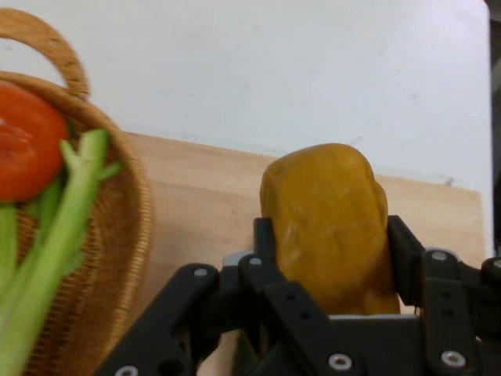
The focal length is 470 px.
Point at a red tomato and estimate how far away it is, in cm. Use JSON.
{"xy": [34, 128], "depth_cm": 33.4}
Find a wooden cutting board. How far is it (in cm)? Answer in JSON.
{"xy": [204, 186], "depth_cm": 42.7}
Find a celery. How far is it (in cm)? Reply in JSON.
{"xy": [30, 307], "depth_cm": 31.1}
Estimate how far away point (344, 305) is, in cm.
16.6
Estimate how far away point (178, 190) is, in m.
0.422
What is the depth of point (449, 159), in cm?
49.6
